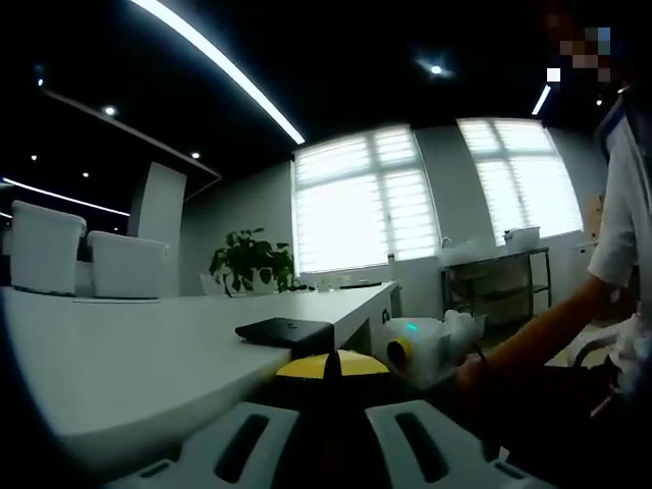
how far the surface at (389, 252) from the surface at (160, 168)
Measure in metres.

About 3.40 meters.

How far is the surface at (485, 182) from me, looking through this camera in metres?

About 2.02 meters.

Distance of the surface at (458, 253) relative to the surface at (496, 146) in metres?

About 1.82 meters.

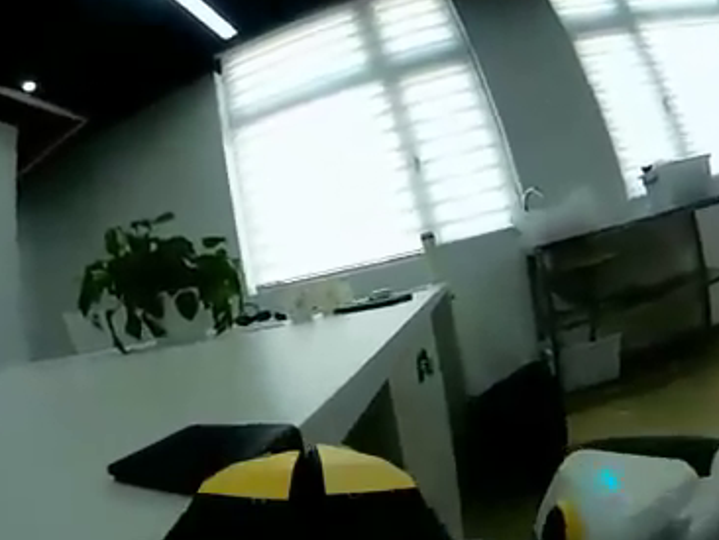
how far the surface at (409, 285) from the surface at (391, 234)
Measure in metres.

About 0.33 meters.

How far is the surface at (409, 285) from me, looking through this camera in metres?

About 2.32 meters.

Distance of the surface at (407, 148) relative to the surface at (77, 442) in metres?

About 2.43 meters.

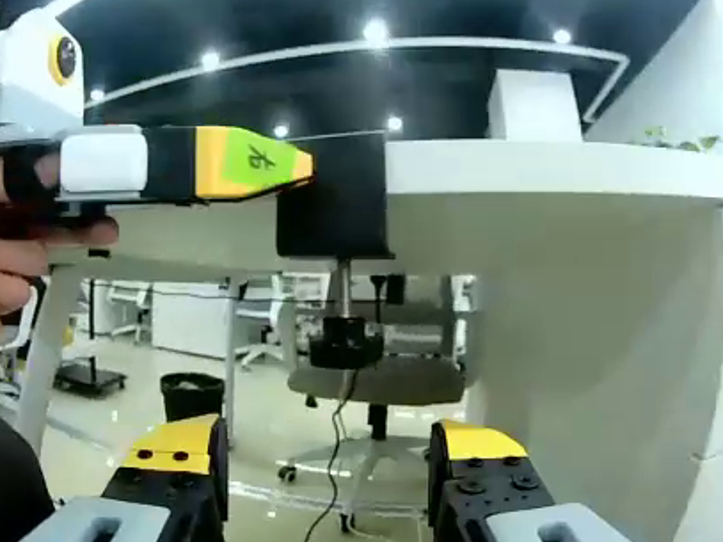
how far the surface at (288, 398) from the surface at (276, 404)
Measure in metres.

About 0.13 meters.

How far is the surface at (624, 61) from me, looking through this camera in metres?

About 2.62 meters.

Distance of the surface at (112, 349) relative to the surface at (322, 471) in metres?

About 2.45 meters.

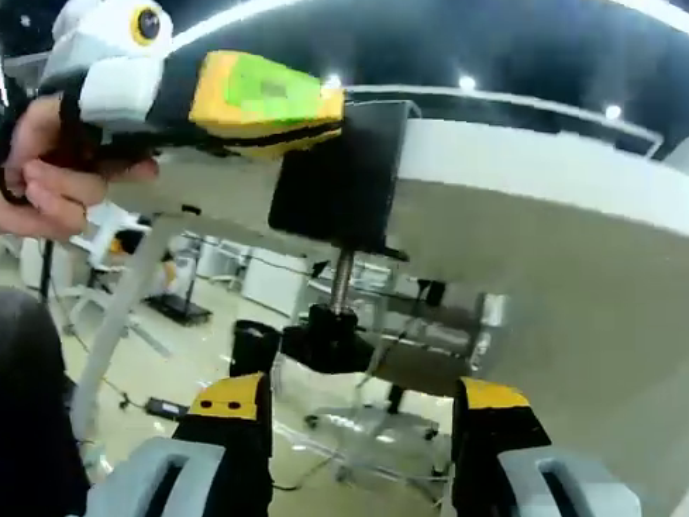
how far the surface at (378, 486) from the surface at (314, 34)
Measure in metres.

About 3.53 meters.

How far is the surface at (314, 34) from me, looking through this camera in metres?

About 2.45 meters.

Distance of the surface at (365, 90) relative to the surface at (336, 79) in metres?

About 0.40 meters.

